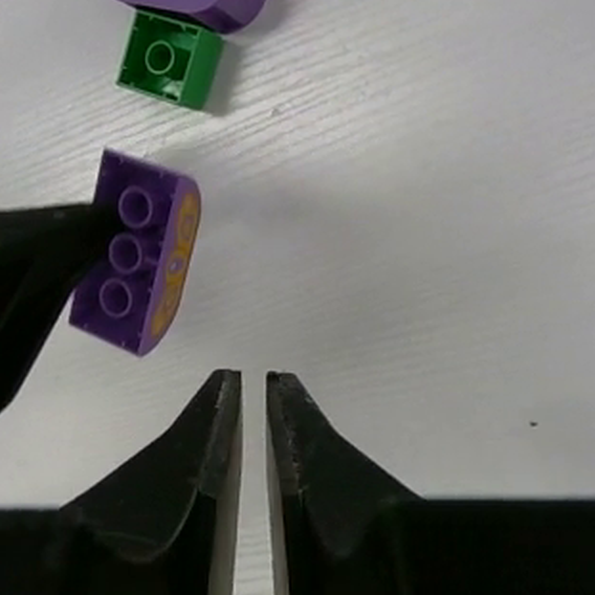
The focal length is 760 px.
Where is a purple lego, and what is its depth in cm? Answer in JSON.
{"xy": [129, 295], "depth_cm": 23.7}
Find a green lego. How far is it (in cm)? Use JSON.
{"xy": [171, 60], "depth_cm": 29.8}
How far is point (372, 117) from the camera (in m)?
0.29
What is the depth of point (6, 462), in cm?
37.2
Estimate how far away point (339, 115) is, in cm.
29.5
